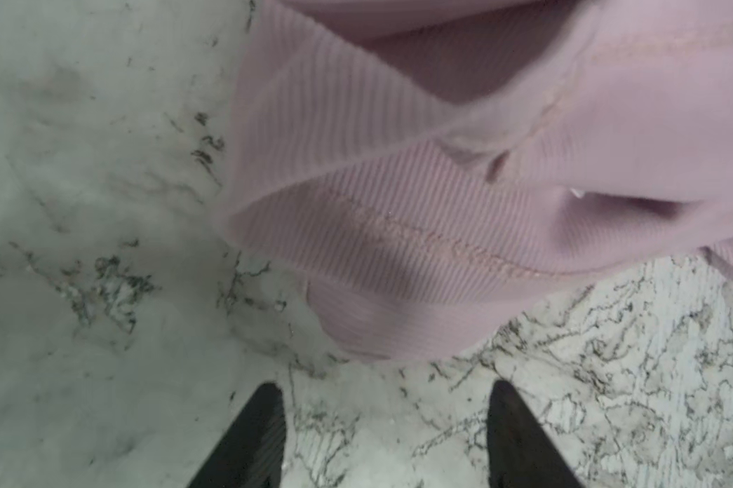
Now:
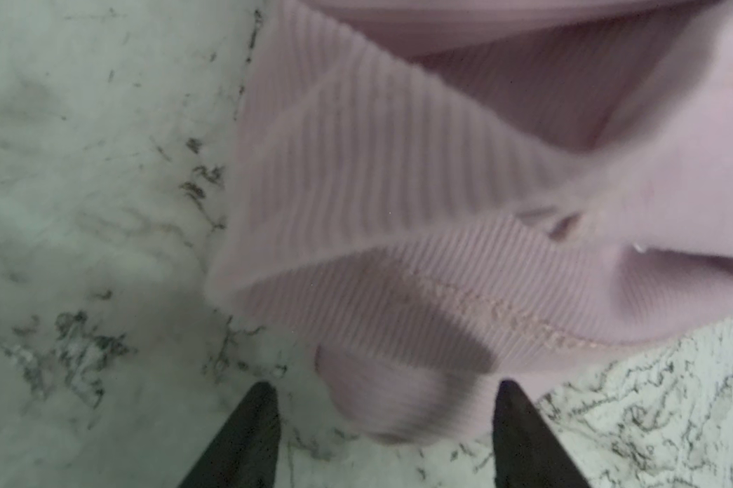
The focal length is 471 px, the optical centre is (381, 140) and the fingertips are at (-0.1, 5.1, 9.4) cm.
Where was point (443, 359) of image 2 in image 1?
[413, 289]
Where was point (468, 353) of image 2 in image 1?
[434, 285]
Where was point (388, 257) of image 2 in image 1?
[362, 206]
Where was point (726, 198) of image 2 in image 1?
[641, 149]
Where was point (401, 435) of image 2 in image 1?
[382, 353]
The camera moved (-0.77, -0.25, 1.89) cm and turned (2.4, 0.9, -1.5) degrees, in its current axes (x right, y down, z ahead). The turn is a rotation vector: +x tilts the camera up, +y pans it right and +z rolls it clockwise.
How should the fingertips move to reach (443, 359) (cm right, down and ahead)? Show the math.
Same point in image 1: (413, 289)
Lens distortion: small
Corrected for the turn = (413, 289) rotated by (-2.4, -0.9, 1.5) degrees = (402, 312)
Disparity in y = 312 − 359 = -47 px
Pixels from centre = 312 − 140 = 172 px
Depth = (focal length × move down − pixels from centre × move ahead) ÷ disparity = (471 × (-0.25) − 172 × 1.89) ÷ (-47) = (-117.75 − 325.08) ÷ (-47) = -442.83 ÷ (-47) = 9.4 cm
Right of the camera ≈ 1.2 cm
Down from the camera ≈ 4.1 cm
From the fingertips = (right, down, depth) − fingertips = (1.2, 4.1, 9.4) − (-0.1, 5.1, 9.4) = (1.3, -1.0, 0.0) cm
Is that point where the fingertips would close? yes
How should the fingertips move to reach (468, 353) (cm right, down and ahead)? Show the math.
Same point in image 1: (434, 285)
Lens distortion: small
Corrected for the turn = (434, 285) rotated by (-2.4, -0.9, 1.5) degrees = (423, 308)
Disparity in x = 423 − 468 = -45 px
Pixels from centre = 423 − 381 = 42 px
Depth = (focal length × move right − pixels from centre × move ahead) ÷ disparity = (471 × (-0.77) − 42 × 1.89) ÷ (-45) = (-362.67 − 79.38) ÷ (-45) = -442.05 ÷ (-45) = 9.8 cm
Right of the camera ≈ 1.8 cm
Down from the camera ≈ 4.1 cm
From the fingertips = (right, down, depth) − fingertips = (1.8, 4.1, 9.8) − (-0.1, 5.1, 9.4) = (1.9, -1.0, 0.4) cm
Is that point where the fingertips would close? maybe
